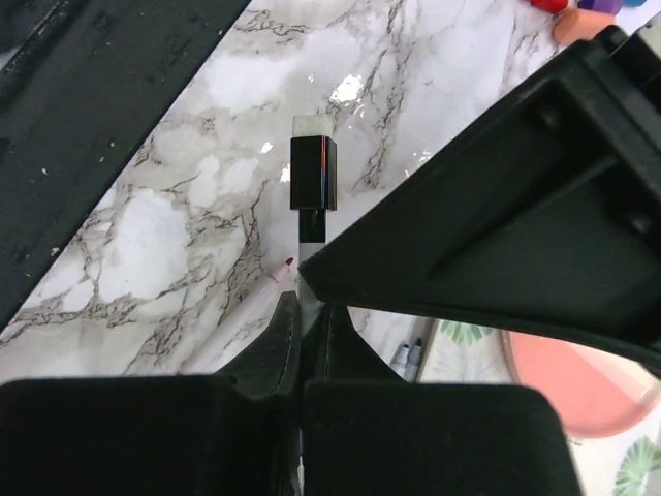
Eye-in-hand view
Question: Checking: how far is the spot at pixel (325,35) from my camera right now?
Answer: approximately 234 mm

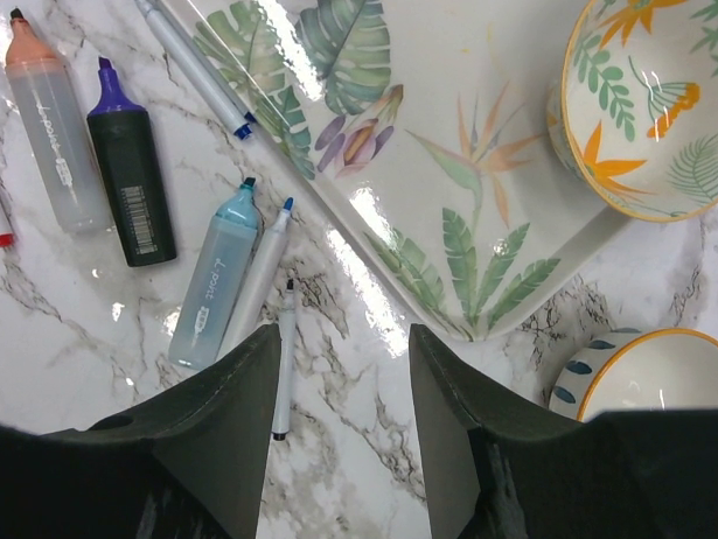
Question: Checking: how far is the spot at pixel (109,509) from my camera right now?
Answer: approximately 56 mm

